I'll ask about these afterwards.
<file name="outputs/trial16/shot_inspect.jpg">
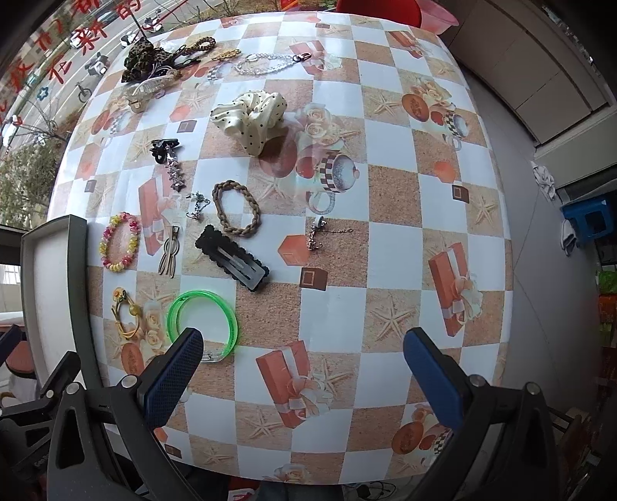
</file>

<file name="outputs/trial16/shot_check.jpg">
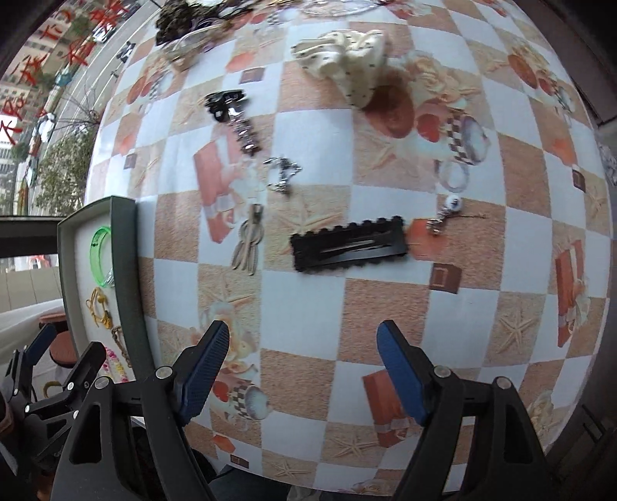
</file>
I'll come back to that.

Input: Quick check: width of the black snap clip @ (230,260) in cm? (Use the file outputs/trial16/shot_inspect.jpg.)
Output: 2.9 cm
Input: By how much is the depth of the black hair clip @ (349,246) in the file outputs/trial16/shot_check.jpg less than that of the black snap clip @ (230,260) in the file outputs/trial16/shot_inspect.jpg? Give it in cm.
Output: 6.4 cm
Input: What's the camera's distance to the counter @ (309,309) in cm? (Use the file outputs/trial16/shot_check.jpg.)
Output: 17.8 cm
